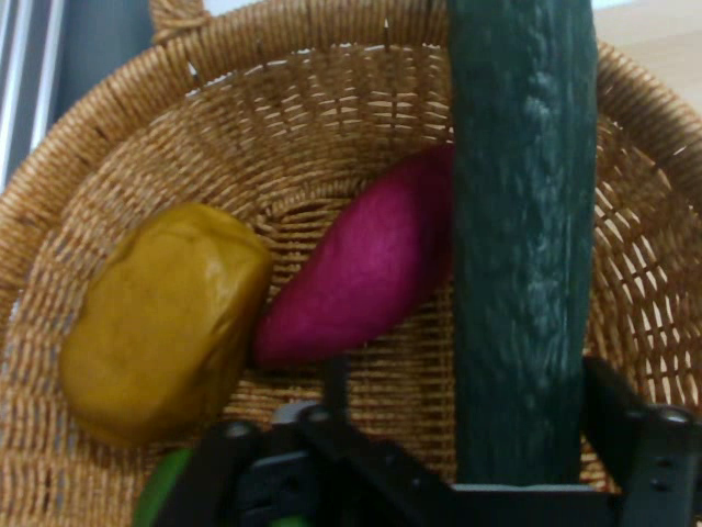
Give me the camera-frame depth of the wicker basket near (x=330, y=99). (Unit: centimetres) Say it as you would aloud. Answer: twenty-five centimetres
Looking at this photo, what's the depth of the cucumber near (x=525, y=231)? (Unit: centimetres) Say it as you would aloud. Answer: seventeen centimetres
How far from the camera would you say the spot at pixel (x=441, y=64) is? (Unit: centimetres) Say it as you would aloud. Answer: twenty-three centimetres
